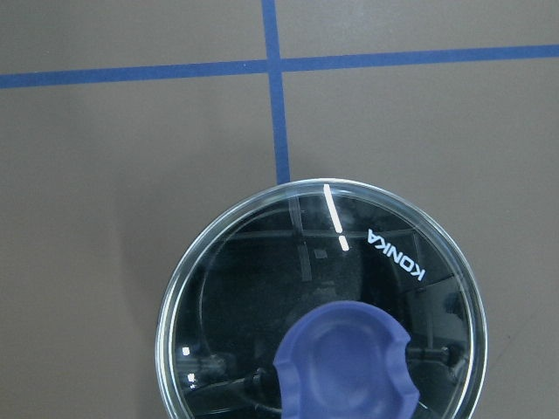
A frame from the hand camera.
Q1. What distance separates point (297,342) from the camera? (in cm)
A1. 16

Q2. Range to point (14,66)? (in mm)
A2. 291

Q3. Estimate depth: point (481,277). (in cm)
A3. 31

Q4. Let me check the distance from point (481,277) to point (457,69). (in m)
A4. 0.16

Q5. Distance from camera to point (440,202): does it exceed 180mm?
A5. Yep.

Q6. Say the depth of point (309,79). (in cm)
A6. 31

